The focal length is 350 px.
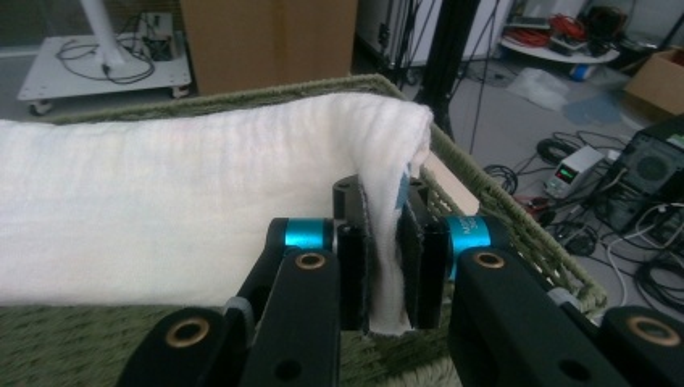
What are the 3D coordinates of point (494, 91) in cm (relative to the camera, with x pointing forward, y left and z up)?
(206.1, -91.0, 61.1)

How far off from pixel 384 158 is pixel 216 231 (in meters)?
0.087

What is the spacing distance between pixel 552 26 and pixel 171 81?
2.289m

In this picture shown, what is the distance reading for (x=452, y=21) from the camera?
1.047m

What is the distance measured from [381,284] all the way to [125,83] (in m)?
1.856

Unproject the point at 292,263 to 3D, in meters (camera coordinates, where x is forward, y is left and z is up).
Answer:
(0.068, 0.009, -0.013)

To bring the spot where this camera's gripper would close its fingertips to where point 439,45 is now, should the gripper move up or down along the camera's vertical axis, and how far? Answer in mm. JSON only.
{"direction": "up", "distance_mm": 479}

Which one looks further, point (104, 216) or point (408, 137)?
point (104, 216)

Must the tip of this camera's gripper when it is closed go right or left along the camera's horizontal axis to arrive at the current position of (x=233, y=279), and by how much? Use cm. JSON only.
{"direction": "left", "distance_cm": 5.5}

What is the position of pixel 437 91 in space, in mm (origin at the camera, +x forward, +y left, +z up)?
(1190, -331, 352)

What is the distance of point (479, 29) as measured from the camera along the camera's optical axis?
192.0 centimetres

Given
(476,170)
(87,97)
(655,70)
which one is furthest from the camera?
(655,70)

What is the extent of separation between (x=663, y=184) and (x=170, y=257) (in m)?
1.464

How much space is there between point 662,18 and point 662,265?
76.81 inches

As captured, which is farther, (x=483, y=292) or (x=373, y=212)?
(x=373, y=212)

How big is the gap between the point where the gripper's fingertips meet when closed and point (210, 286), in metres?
0.081

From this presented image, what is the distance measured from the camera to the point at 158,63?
168.0 cm

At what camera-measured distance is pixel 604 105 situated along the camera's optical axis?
2.011 meters

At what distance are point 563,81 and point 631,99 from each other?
368 mm

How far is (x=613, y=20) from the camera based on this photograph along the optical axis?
7.529 ft

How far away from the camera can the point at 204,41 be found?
4.774 feet

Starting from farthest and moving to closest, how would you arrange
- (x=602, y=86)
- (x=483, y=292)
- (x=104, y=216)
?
(x=602, y=86) → (x=104, y=216) → (x=483, y=292)

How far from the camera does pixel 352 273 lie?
8.0cm

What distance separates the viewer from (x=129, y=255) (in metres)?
0.149

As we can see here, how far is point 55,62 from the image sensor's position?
1.649m

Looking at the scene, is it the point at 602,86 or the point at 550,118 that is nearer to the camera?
the point at 550,118

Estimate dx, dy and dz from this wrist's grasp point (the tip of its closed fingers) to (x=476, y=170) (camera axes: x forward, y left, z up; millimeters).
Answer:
(127, -84, 25)
